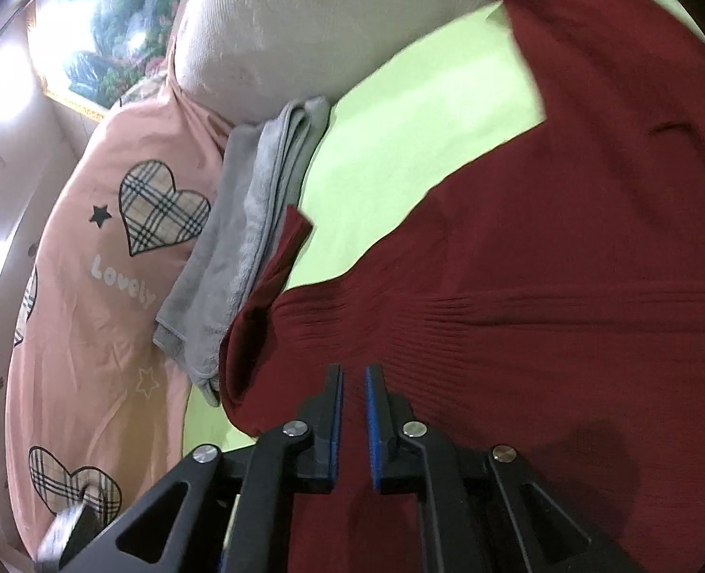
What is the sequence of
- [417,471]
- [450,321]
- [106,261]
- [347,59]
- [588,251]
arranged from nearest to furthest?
[417,471], [588,251], [450,321], [347,59], [106,261]

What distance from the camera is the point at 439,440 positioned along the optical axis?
0.223ft

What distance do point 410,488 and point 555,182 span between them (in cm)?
13.5

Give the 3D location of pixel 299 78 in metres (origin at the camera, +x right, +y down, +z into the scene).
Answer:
(-0.083, -0.329, 0.377)

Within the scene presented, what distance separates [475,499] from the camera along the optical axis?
0.185ft

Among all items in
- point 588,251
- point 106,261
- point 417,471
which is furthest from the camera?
point 106,261

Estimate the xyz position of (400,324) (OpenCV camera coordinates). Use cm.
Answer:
(2.5, 2.0, 15.6)

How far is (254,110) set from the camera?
466mm

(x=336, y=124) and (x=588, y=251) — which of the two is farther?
(x=336, y=124)

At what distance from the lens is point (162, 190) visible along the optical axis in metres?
0.458

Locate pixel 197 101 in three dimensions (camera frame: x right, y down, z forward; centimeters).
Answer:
(-31.8, -38.8, 46.3)

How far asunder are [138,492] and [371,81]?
745mm

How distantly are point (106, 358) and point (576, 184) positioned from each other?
1.924 ft

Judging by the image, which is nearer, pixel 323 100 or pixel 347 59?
pixel 347 59

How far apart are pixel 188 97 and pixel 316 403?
0.658 meters

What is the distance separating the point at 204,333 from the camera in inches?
14.95

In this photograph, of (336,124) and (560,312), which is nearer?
(560,312)

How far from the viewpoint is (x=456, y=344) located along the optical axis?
0.407 ft

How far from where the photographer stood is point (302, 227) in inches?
12.70

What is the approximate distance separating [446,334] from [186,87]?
64.8 cm

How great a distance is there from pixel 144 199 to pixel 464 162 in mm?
529

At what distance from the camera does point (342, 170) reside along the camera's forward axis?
12.26 inches

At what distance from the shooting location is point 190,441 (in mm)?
397
